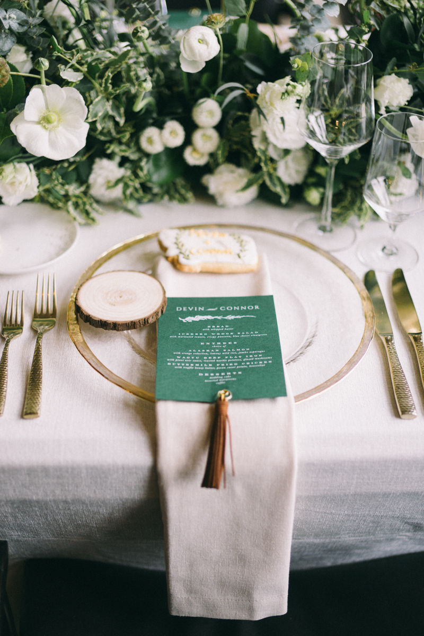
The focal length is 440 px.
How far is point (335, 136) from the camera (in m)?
0.713
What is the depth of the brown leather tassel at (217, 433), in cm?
49.8
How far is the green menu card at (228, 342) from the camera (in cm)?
61.9
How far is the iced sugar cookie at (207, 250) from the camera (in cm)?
77.3
